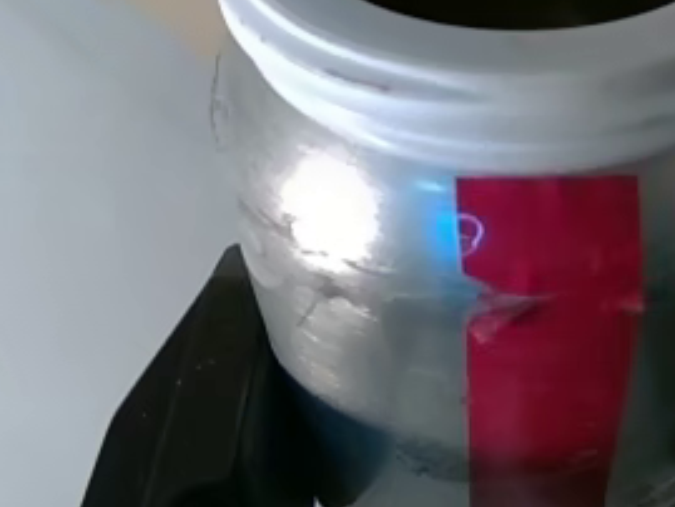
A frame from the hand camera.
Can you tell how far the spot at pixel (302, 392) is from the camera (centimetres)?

9

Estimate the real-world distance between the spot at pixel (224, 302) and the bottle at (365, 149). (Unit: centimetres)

4

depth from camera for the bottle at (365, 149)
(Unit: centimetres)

7

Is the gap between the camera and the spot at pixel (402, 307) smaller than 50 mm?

no

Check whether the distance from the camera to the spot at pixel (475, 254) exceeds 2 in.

yes

